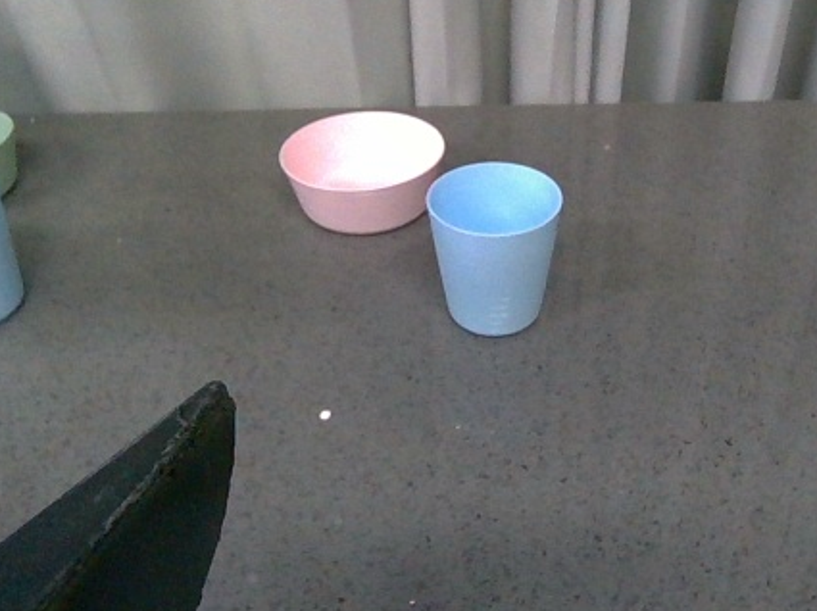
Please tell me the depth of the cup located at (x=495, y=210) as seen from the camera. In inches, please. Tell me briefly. From where the picture was taken, the cup located at (x=495, y=210) is about 18.6 inches away.
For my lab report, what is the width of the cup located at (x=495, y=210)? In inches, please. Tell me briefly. In reality, the cup located at (x=495, y=210) is 2.6 inches wide.
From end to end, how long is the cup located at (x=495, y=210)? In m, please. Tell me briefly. The longest side of the cup located at (x=495, y=210) is approximately 0.104 metres.
